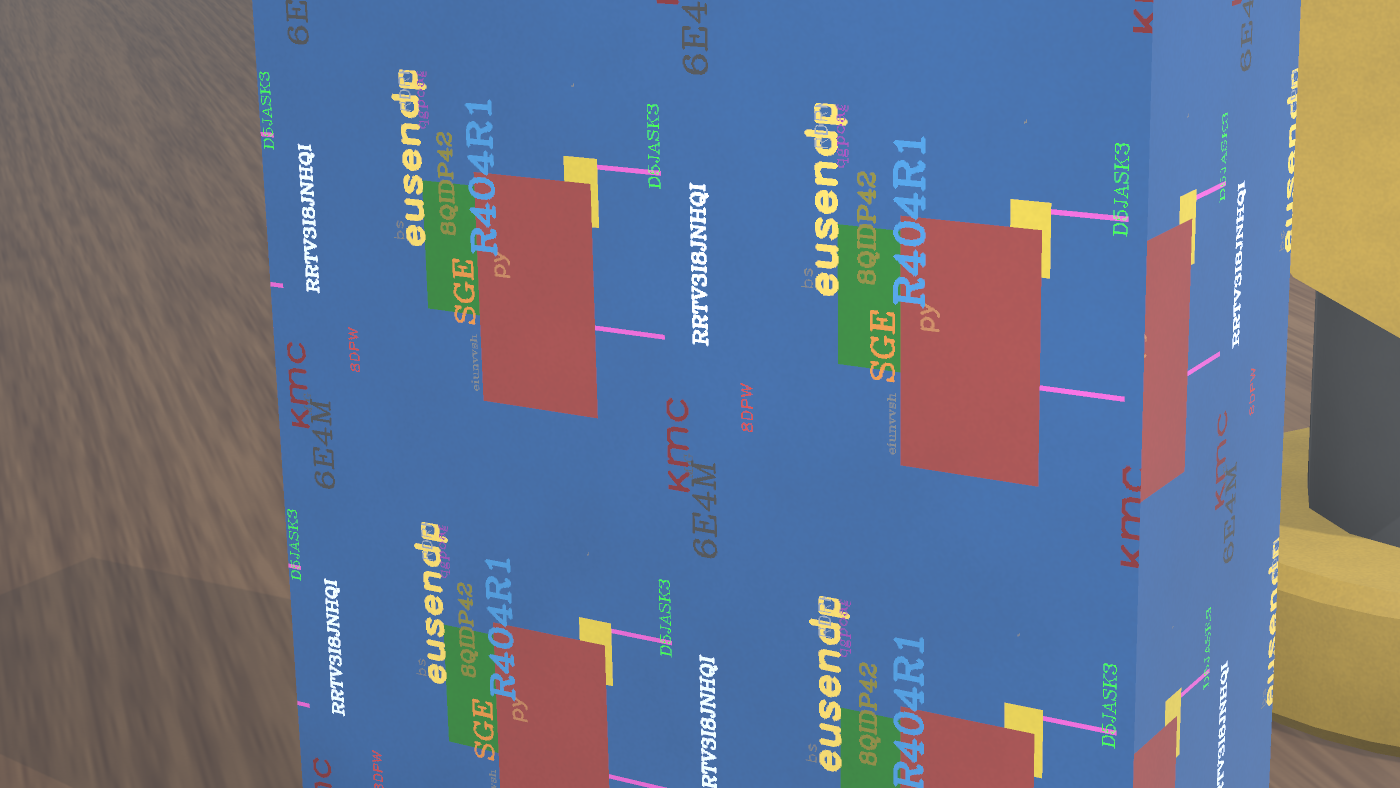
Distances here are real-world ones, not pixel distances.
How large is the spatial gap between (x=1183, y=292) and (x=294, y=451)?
16.3cm

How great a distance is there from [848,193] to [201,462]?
1.306 ft

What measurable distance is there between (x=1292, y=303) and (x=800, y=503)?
0.531m

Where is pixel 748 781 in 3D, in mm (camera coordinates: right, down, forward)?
(8, 62, 434)

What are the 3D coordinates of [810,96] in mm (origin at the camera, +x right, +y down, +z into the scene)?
(16, -44, 398)

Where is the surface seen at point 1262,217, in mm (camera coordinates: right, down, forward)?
(87, -27, 414)

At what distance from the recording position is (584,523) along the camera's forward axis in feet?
1.440

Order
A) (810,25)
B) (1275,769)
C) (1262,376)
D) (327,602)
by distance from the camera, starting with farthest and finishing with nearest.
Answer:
(1275,769)
(327,602)
(1262,376)
(810,25)

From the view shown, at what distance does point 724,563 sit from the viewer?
42.6cm

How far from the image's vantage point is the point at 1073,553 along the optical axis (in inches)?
15.47

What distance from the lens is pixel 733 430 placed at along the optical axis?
419 mm

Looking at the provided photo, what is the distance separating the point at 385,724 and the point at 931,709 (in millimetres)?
110

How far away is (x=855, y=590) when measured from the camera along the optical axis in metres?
0.414

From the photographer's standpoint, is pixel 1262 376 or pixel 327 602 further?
pixel 327 602

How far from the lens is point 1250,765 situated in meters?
0.443

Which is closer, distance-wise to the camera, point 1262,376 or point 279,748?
point 1262,376

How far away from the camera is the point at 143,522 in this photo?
707mm

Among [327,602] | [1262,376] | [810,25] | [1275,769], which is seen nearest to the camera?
[810,25]

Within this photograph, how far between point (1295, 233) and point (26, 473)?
0.379m

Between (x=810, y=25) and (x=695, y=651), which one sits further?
(x=695, y=651)

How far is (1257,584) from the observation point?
0.434 meters

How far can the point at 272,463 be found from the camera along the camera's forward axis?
75.6 centimetres

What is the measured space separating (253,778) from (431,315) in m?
0.143
